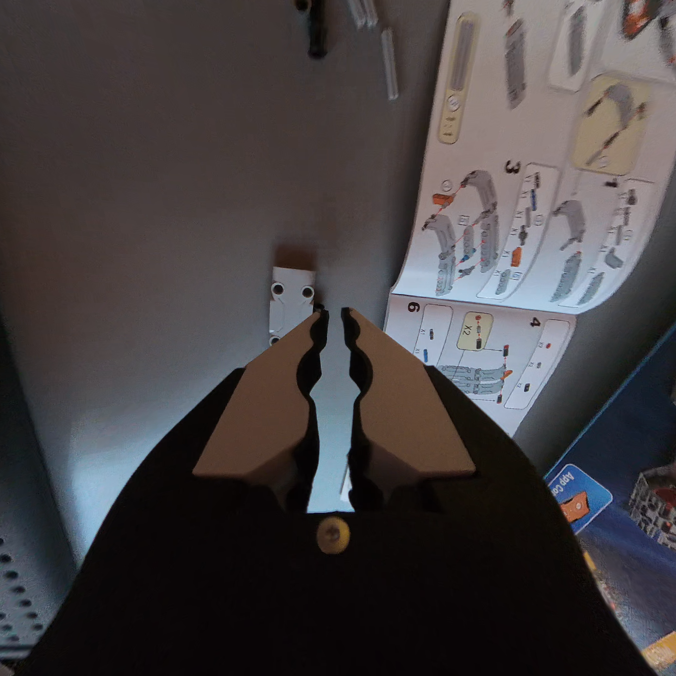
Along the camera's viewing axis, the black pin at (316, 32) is 11.4 centimetres out.
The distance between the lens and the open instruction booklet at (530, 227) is 14.2 centimetres.
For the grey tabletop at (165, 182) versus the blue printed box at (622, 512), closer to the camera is the grey tabletop.
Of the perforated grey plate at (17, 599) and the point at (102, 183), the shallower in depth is the point at (102, 183).
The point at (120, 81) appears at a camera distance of 12.0 centimetres.
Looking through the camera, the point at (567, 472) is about 19.5 centimetres away.
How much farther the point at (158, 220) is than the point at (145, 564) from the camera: 9.3 centimetres.
